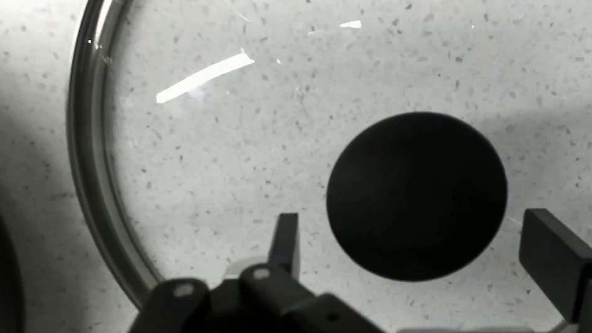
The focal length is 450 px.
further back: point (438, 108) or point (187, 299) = point (438, 108)
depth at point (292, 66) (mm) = 199
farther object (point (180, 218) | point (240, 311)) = point (180, 218)
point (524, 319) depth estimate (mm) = 225
